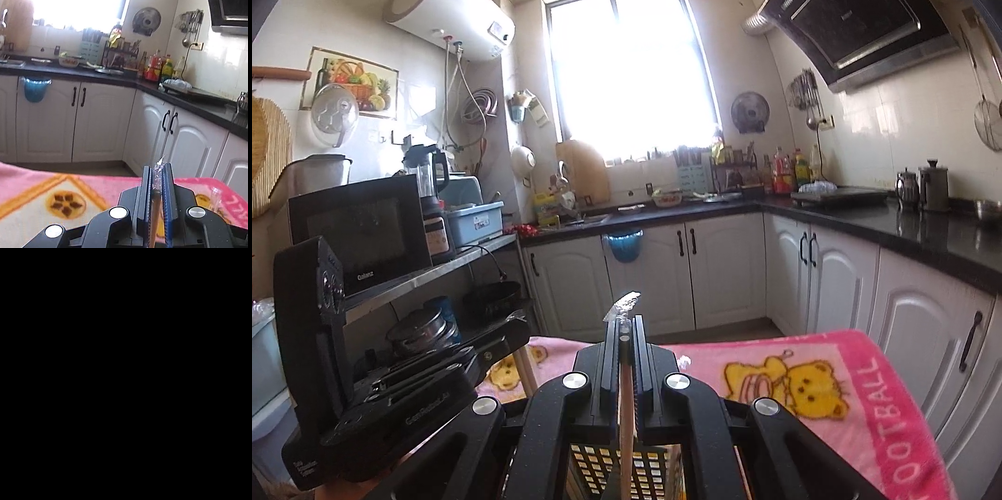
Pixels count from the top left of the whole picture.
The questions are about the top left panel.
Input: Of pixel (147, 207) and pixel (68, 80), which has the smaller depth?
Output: Pixel (147, 207).
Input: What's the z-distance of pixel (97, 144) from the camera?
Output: 150 centimetres.
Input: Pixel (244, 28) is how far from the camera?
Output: 115 centimetres.
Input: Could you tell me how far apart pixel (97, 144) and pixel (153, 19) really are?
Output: 130 centimetres.
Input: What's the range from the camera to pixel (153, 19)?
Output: 184 centimetres.
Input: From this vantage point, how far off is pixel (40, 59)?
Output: 155 centimetres.
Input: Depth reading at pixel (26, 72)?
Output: 111 centimetres.
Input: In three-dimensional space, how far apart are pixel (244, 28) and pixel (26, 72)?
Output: 145 centimetres.
